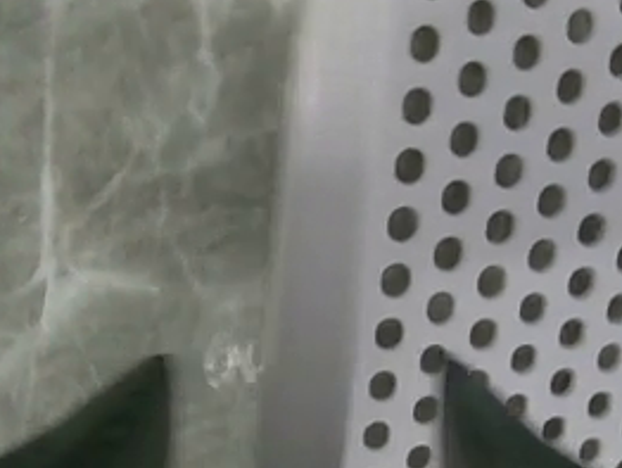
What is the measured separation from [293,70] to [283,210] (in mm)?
28

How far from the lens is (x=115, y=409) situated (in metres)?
0.12

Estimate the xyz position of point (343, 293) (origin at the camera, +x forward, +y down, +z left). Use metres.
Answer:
(0.196, 0.012, -0.007)

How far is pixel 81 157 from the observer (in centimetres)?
17.7

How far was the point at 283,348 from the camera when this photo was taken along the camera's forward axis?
0.20 metres

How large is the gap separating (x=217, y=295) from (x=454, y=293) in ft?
0.17

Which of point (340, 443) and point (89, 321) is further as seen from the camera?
point (340, 443)

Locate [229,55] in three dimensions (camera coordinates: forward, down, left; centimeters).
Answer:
(17.7, -3.3, 1.5)

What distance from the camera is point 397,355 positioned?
0.659 ft

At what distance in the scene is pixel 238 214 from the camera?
186 millimetres

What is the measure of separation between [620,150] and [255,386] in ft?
0.30

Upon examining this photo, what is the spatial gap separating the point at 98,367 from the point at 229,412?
0.03m

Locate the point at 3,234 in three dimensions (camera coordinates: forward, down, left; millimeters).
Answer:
(177, 0, 58)

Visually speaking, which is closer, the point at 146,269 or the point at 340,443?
the point at 146,269

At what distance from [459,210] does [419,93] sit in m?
0.03

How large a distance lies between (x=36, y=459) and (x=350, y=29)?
0.11m

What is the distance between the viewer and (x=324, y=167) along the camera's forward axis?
0.19 metres

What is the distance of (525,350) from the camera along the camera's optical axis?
21.0cm

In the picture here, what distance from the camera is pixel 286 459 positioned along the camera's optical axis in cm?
20.5

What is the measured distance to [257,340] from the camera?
195 millimetres
